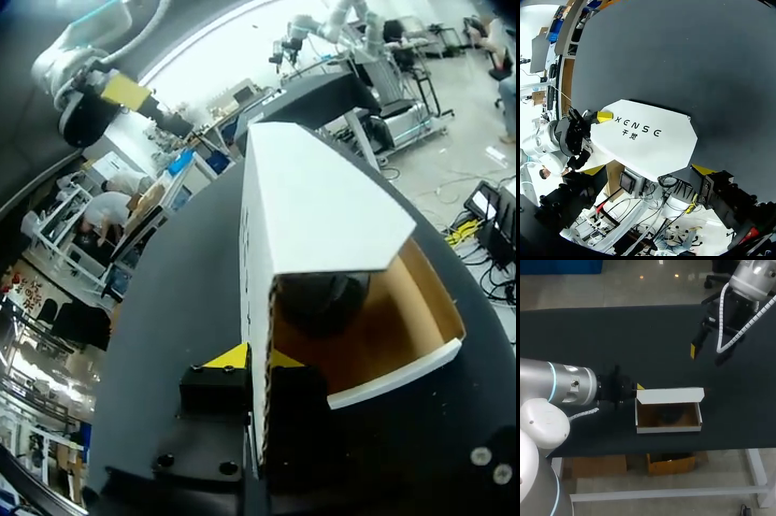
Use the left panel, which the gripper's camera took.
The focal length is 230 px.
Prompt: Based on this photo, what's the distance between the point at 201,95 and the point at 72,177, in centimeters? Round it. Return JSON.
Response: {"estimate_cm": 273}

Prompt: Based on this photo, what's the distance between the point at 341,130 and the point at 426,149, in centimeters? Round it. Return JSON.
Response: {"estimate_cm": 83}

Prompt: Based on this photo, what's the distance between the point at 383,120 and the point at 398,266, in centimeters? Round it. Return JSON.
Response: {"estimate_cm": 152}

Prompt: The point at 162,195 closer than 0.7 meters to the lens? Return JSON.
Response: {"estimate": false}

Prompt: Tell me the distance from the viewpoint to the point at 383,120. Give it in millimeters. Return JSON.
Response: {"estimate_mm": 1135}

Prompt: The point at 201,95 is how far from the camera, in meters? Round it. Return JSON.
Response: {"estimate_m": 3.38}

